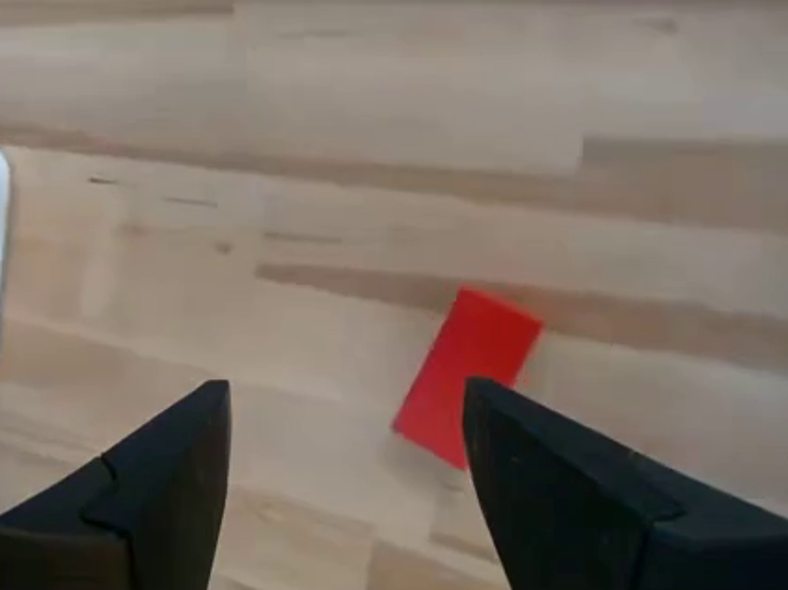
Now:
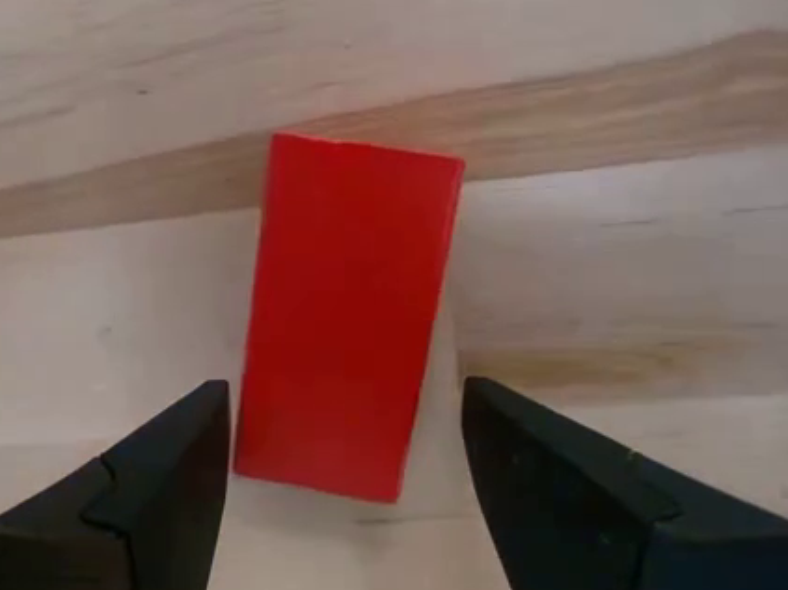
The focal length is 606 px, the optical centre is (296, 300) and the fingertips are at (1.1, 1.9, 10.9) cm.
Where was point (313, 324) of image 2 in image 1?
[455, 372]
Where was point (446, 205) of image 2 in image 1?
[529, 340]
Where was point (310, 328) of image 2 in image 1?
[453, 374]
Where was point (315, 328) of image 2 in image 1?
[456, 374]
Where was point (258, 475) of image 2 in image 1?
[404, 433]
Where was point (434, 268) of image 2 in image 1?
[516, 363]
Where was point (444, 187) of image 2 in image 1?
[530, 332]
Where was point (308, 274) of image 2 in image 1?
[459, 350]
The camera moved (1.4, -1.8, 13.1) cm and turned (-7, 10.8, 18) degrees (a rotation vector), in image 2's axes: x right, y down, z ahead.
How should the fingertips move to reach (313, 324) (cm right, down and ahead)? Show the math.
Same point in image 1: (455, 372)
Lens distortion: small
Corrected for the turn = (455, 372) rotated by (7, -10.8, -18) degrees = (341, 264)
Shift in y = 264 - 324 = -60 px
Pixels from centre = 264 - 300 = -36 px
Depth = (focal length * move down - pixels from centre * move ahead) / shift = (606 * (-1.8) - (-36) * 13.1) / (-60) = (-1090.8 - (-471.6)) / (-60) = -619.2 / (-60) = 10.3 cm
Right of the camera = (x - centre x) * depth / focal length = (313 - 296) * 10.3 / 606 = 0.3 cm
Down from the camera = (y - centre y) * depth / focal length = (324 - 300) * 10.3 / 606 = 0.4 cm
Offset = (right, down, depth) - fingertips = (0.3, 0.4, 10.3) - (1.1, 1.9, 10.9) = (-0.8, -1.5, -0.6) cm
Would the fingertips close on that exact spot? maybe
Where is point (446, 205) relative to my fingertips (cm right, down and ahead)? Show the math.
Same point in image 1: (529, 340)
Lens distortion: small
Corrected for the turn = (529, 340) rotated by (7, -10.8, -18) degrees = (398, 213)
Shift in x = 398 - 446 = -48 px
Pixels from centre = 398 - 296 = 102 px
Depth = (focal length * move right - pixels from centre * move ahead) / shift = (606 * 1.4 - 102 * 13.1) / (-48) = (848.4 - 1336.2) / (-48) = -487.8 / (-48) = 10.2 cm
Right of the camera = (x - centre x) * depth / focal length = (446 - 296) * 10.2 / 606 = 2.5 cm
Down from the camera = (y - centre y) * depth / focal length = (205 - 300) * 10.2 / 606 = -1.6 cm
Offset = (right, down, depth) - fingertips = (2.5, -1.6, 10.2) - (1.1, 1.9, 10.9) = (1.4, -3.5, -0.7) cm
Would the fingertips close on that exact spot? no
